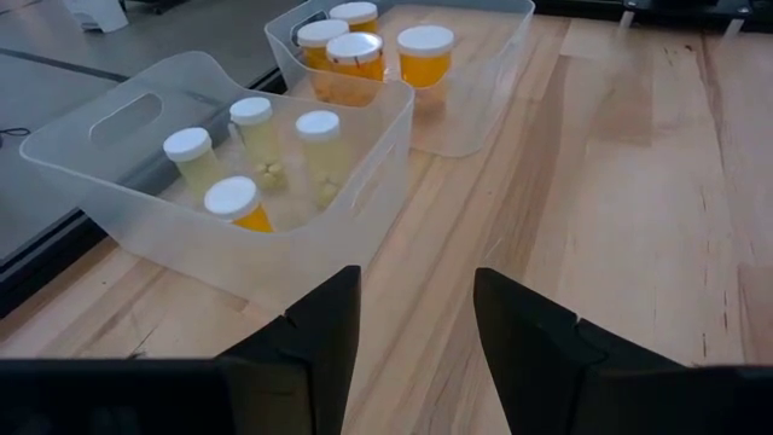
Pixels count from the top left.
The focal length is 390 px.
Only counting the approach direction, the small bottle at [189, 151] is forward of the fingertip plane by 0.130 m.
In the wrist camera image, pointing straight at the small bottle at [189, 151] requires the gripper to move up.
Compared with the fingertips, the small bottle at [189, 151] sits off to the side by 0.127 m to the left.
